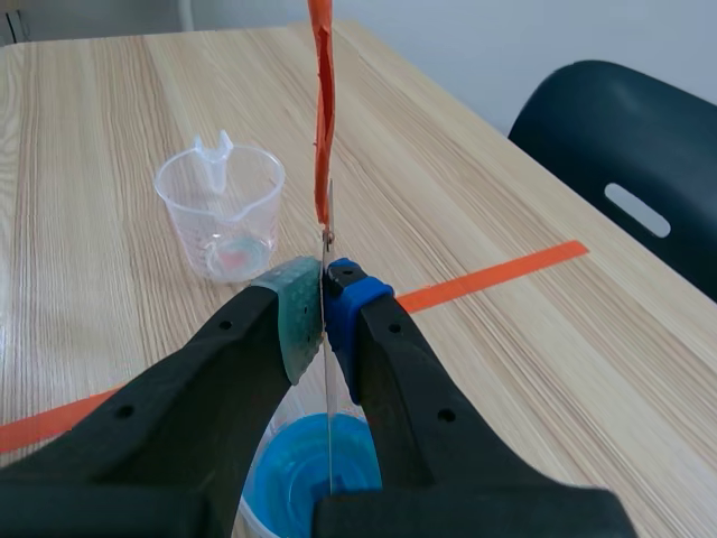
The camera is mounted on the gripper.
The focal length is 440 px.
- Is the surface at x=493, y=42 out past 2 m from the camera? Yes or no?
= no
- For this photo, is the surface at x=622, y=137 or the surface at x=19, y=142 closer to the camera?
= surface at x=19, y=142
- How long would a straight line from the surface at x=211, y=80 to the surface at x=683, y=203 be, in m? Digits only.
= 0.660
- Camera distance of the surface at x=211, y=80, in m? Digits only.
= 0.624
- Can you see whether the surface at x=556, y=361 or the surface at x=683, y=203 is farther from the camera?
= surface at x=683, y=203
